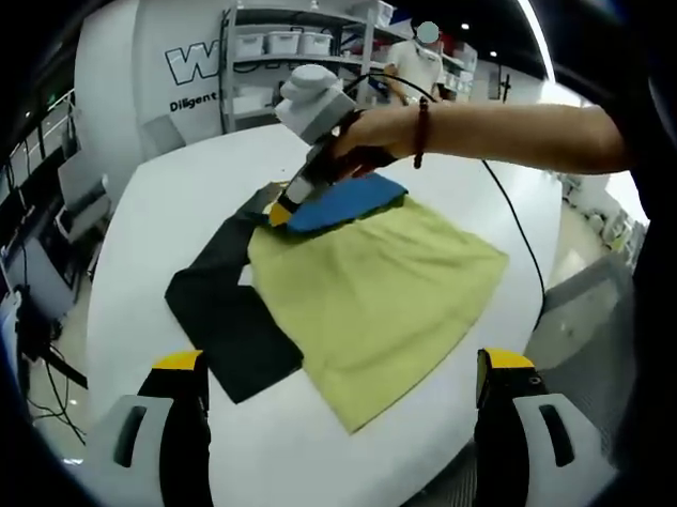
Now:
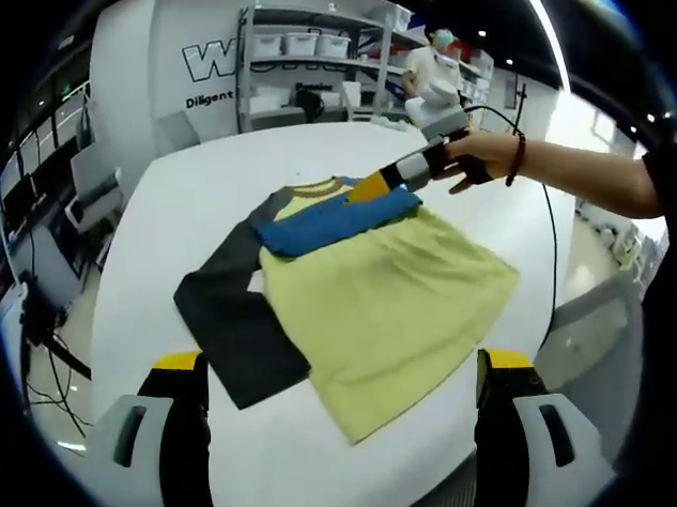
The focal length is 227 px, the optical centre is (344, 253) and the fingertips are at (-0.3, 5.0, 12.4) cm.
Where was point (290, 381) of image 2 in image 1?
[284, 372]
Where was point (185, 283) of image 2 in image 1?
[176, 282]
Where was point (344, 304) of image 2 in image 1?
[335, 293]
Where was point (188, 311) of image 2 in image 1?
[181, 310]
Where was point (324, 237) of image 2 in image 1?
[312, 228]
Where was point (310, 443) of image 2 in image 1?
[309, 434]
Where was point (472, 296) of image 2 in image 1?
[460, 281]
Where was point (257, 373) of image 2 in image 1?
[252, 366]
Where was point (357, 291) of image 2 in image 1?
[347, 280]
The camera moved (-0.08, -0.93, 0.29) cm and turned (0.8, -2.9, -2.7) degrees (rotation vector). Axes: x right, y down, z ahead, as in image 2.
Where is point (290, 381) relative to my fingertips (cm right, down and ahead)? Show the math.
Same point in image 1: (284, 372)
Lens distortion: too large to triangulate
Depth by eye ≈ 18.9 cm
Right of the camera ≈ -5.2 cm
Down from the camera ≈ 12.4 cm
From the fingertips = (right, down, depth) − fingertips = (-5.2, 12.4, 18.9) − (-0.3, 5.0, 12.4) = (-4.9, 7.4, 6.5) cm
Between the fingers? no
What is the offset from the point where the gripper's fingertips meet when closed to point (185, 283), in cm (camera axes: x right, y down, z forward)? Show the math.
Same point in image 1: (176, 282)
Lens distortion: too large to triangulate
Depth by eye ≈ 24.2 cm
Right of the camera ≈ -20.8 cm
Down from the camera ≈ 4.1 cm
From the fingertips = (right, down, depth) − fingertips = (-20.8, 4.1, 24.2) − (-0.3, 5.0, 12.4) = (-20.5, -0.9, 11.8) cm
Between the fingers? no
